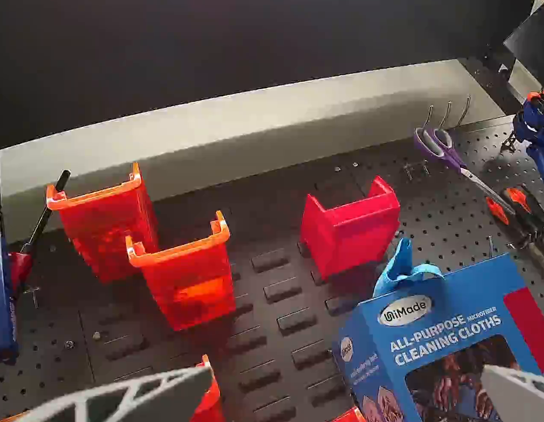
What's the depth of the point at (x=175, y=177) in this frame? Depth: 33.2 inches.
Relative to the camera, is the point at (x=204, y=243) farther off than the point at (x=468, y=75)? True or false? false
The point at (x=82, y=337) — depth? I'd estimate 21.4 inches.
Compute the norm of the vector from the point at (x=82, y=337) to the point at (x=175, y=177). Straight line: 15.0 inches.
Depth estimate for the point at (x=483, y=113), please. Somewhere near 39.8 inches.
